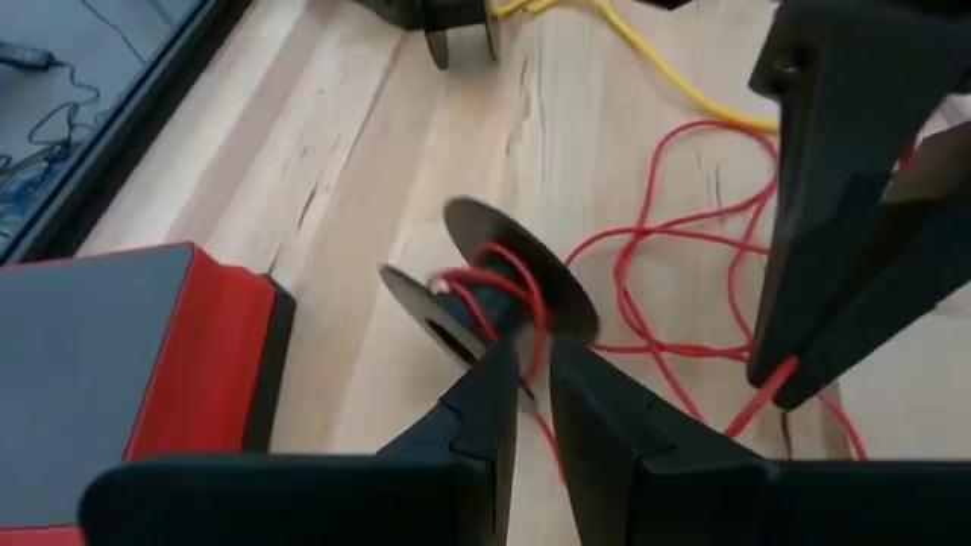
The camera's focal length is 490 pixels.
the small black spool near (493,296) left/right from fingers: 9 mm to the left.
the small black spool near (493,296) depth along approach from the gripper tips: 41 mm.
